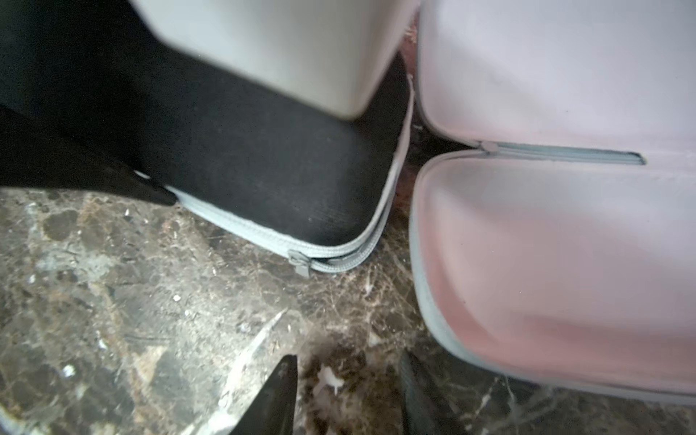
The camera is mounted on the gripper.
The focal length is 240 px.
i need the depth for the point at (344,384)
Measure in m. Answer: Approximately 0.104 m.
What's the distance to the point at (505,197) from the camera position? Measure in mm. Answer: Approximately 117 mm.
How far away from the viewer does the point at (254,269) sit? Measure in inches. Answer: Approximately 4.7 in.
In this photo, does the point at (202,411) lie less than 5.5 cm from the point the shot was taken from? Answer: No.
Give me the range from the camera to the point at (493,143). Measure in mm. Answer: Approximately 119 mm.
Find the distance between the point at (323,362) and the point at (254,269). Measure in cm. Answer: Approximately 5.1 cm.
